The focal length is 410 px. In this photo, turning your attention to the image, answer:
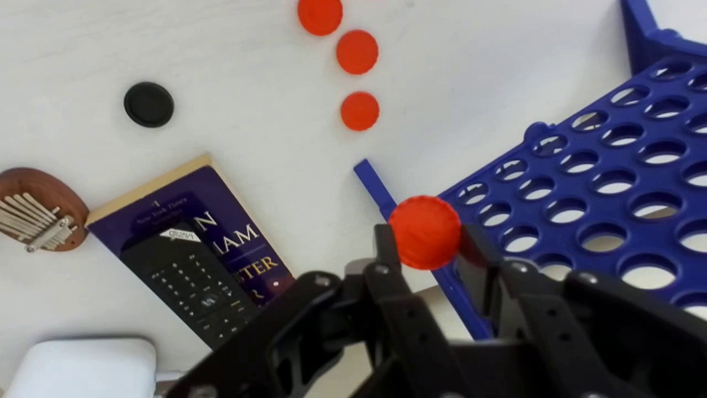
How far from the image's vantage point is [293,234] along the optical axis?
0.37 m

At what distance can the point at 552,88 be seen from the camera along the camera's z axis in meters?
0.36

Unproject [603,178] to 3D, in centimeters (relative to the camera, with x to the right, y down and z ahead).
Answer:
(16.1, -1.5, 26.3)

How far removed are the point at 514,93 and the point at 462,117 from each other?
51 mm

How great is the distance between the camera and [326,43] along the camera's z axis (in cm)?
29.6

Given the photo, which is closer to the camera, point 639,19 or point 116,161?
point 116,161

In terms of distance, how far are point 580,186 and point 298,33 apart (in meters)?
0.22

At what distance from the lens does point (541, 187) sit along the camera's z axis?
28.5 centimetres

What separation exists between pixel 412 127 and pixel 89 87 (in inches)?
9.44

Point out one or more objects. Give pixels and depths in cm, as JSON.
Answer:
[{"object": "orange circle", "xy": [425, 232], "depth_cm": 16.6}]

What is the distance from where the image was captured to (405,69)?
320 millimetres

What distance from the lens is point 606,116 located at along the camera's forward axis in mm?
303

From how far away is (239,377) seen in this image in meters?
0.08

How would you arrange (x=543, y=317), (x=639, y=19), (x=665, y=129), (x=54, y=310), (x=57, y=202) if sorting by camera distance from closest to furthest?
(x=543, y=317) → (x=665, y=129) → (x=57, y=202) → (x=639, y=19) → (x=54, y=310)

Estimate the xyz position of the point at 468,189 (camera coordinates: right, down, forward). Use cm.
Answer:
(9.0, -1.0, 32.5)

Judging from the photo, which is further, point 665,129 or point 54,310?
point 54,310

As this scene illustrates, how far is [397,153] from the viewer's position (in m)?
0.36

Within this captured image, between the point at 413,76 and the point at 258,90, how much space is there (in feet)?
0.40
